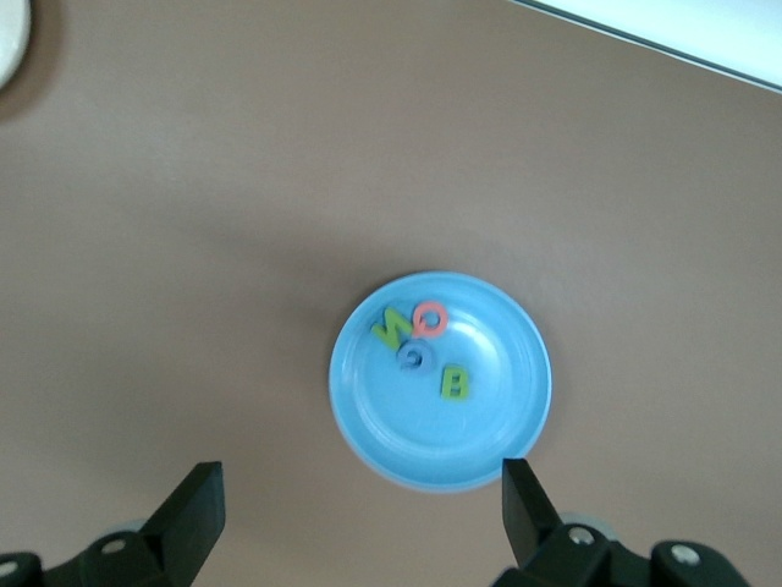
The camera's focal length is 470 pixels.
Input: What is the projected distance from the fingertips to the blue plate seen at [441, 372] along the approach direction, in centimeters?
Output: 27.4
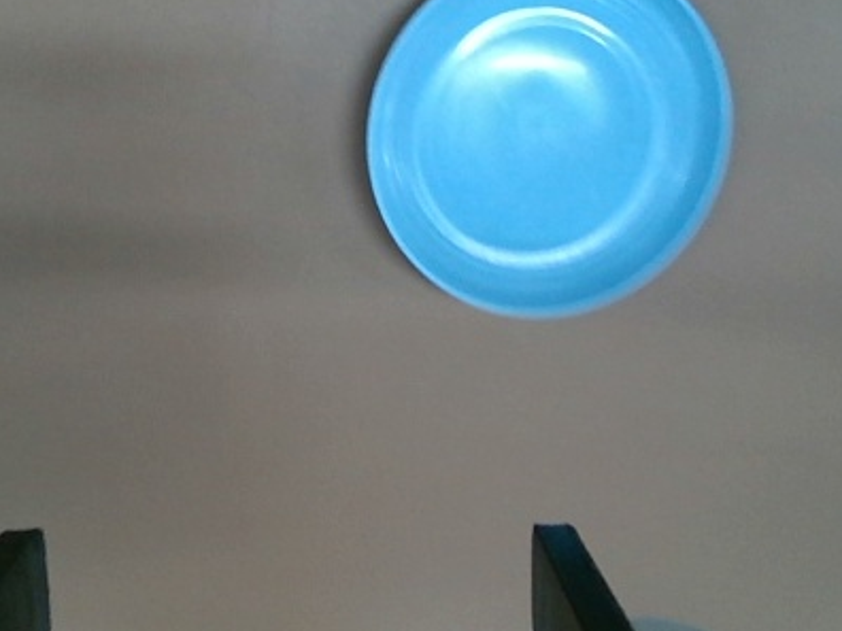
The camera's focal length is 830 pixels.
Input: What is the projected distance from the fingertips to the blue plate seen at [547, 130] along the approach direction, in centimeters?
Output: 30.0
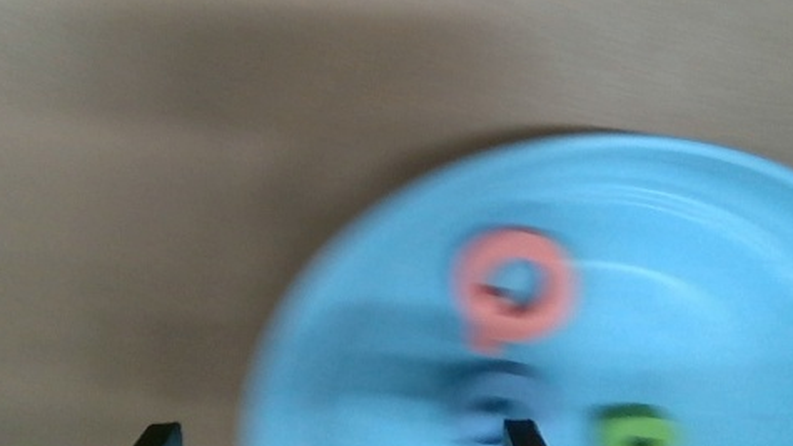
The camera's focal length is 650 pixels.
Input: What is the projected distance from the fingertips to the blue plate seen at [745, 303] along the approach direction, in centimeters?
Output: 2.0
